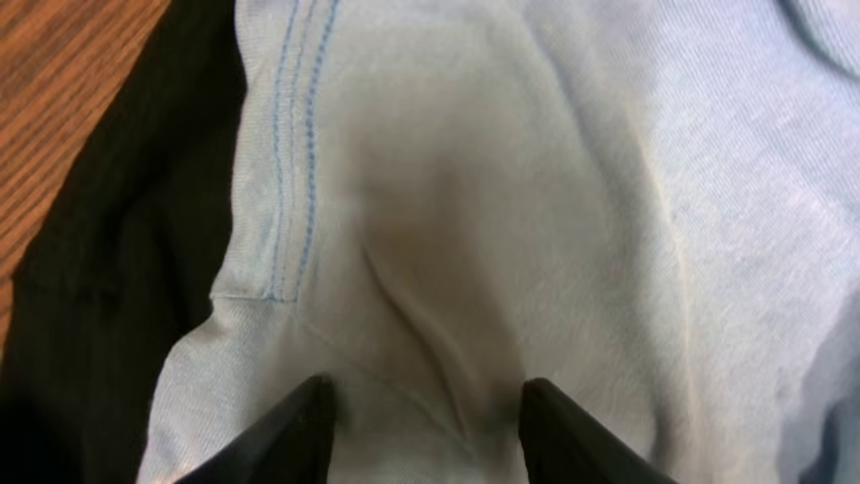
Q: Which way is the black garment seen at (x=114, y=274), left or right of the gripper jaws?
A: left
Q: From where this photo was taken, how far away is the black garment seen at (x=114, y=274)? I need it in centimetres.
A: 10.3
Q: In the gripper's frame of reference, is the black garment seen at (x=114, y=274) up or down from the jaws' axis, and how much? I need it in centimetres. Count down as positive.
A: -2.1
